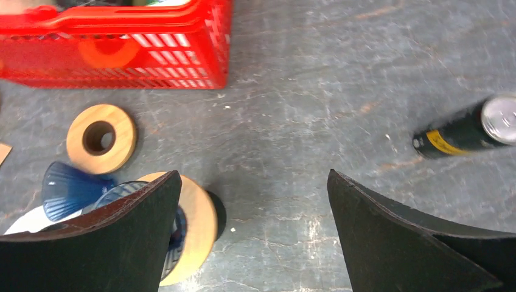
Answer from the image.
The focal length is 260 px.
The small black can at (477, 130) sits 11 inches from the camera.
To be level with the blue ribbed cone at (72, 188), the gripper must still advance 5 inches.
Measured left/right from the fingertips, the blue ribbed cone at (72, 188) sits 11 inches left.
